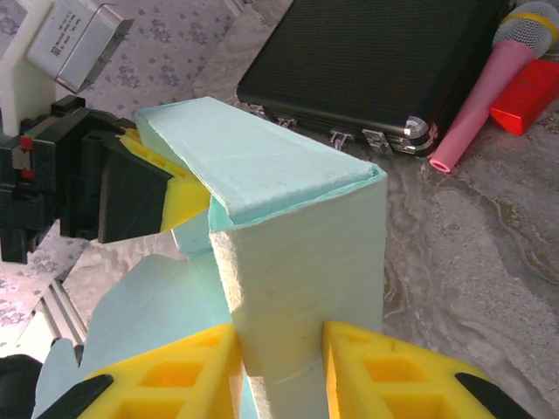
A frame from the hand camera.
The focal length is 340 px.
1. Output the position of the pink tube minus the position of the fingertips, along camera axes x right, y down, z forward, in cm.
[21.4, -17.9, 22.4]
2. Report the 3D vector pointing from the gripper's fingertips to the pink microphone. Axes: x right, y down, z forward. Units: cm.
[22.6, -19.9, 21.7]
